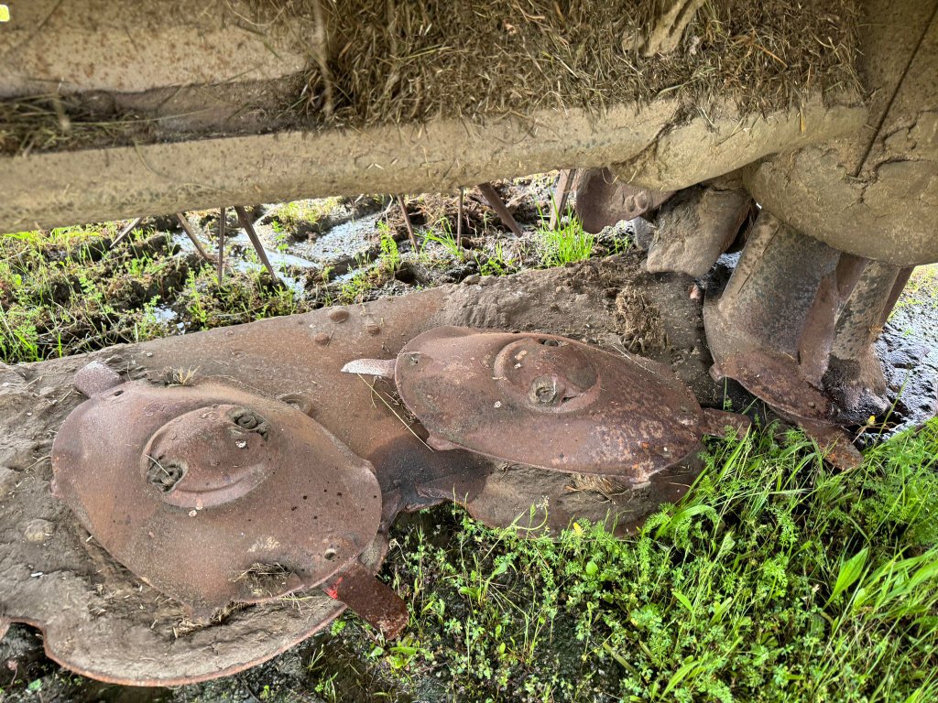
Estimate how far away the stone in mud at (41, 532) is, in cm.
75.7
